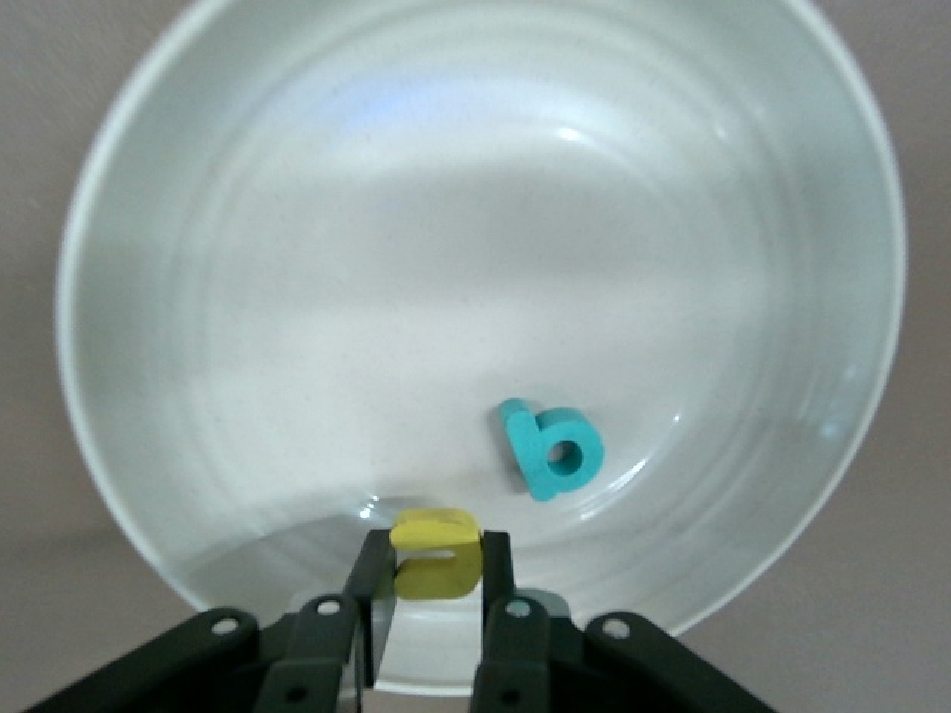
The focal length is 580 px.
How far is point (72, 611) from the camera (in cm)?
16.9
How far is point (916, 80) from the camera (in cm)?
15.1
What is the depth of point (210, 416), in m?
0.14
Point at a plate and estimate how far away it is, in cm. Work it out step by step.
Pixel: (446, 223)
Edges: (57, 317), (901, 317)
Apparent span = 901 - 57 = 844 px
Actual span: about 19.5 cm
Depth = focal length * actual span / apparent span = 580 * 19.5 / 844 = 13.4 cm
